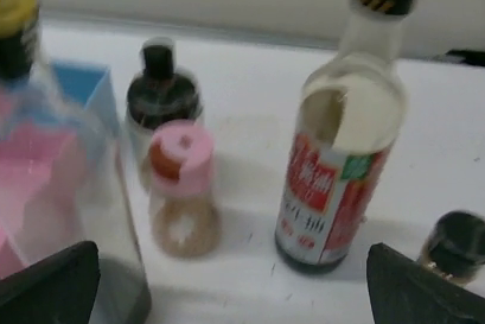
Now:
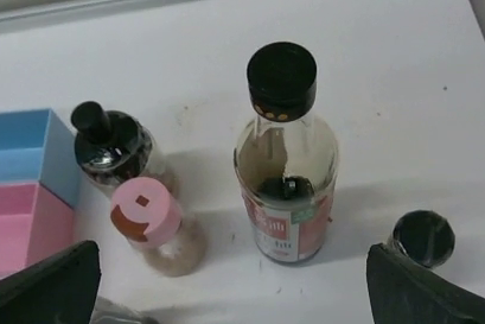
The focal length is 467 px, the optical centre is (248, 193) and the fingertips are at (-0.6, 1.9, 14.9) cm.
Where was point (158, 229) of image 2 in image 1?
[194, 170]
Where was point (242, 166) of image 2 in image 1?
[309, 104]
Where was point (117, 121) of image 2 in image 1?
[178, 75]
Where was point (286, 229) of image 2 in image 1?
[330, 190]
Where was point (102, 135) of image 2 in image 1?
[164, 75]
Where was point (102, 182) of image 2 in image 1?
[145, 125]
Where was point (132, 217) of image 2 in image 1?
[172, 150]
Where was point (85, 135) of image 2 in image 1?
[149, 69]
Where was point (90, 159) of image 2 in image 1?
[144, 96]
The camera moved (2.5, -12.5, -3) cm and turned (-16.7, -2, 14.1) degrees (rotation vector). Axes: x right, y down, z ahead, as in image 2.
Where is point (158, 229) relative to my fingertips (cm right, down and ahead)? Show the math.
Match in image 1: (194, 170)
Lens distortion: small
Without the rotation = (194, 170) rotated by (16.7, 2, -14.1) degrees = (186, 42)
Disparity in y = 42 - 229 = -187 px
Pixels from centre = 42 - 193 = -151 px
Depth = (focal length · move down - pixels from centre · move ahead) / disparity = (467 · (-12.5) - (-151) · (-3)) / (-187) = (-5837.5 - 453) / (-187) = -6290.5 / (-187) = 33.6 cm
Right of the camera = (x - centre x) · depth / focal length = (158 - 248) · 33.6 / 467 = -6.5 cm
Down from the camera = (y - centre y) · depth / focal length = (229 - 193) · 33.6 / 467 = 2.6 cm
From the fingertips = (right, down, depth) - fingertips = (-6.5, 2.6, 33.6) - (-0.6, 1.9, 14.9) = (-5.9, 0.7, 18.7) cm
Between the fingers? no
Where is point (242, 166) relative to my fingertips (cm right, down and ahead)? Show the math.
Match in image 1: (309, 104)
Lens distortion: small
Without the rotation = (309, 104) rotated by (16.7, 2, -14.1) degrees = (289, -66)
Disparity in y = -66 - 166 = -232 px
Pixels from centre = -66 - 193 = -259 px
Depth = (focal length · move down - pixels from centre · move ahead) / disparity = (467 · (-12.5) - (-259) · (-3)) / (-232) = (-5837.5 - 777) / (-232) = -6614.5 / (-232) = 28.5 cm
Right of the camera = (x - centre x) · depth / focal length = (242 - 248) · 28.5 / 467 = -0.4 cm
Down from the camera = (y - centre y) · depth / focal length = (166 - 193) · 28.5 / 467 = -1.6 cm
From the fingertips = (right, down, depth) - fingertips = (-0.4, -1.6, 28.5) - (-0.6, 1.9, 14.9) = (0.2, -3.5, 13.6) cm
Between the fingers? no
